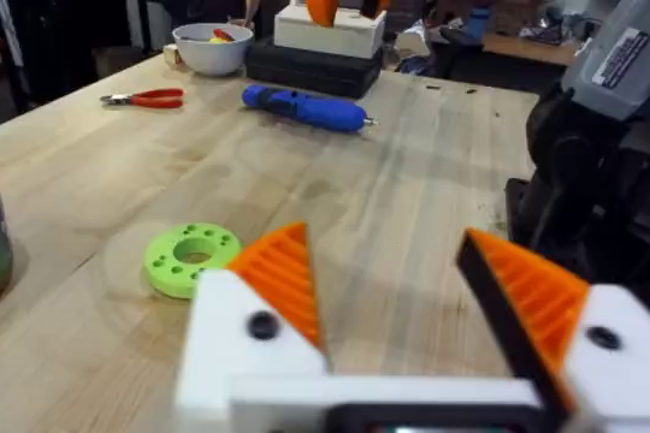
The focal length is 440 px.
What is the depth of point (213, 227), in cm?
42.9
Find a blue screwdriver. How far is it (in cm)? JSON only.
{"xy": [336, 114], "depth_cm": 64.4}
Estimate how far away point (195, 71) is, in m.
0.874
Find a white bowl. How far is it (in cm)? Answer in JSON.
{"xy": [213, 59], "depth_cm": 81.0}
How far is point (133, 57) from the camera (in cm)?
241.6
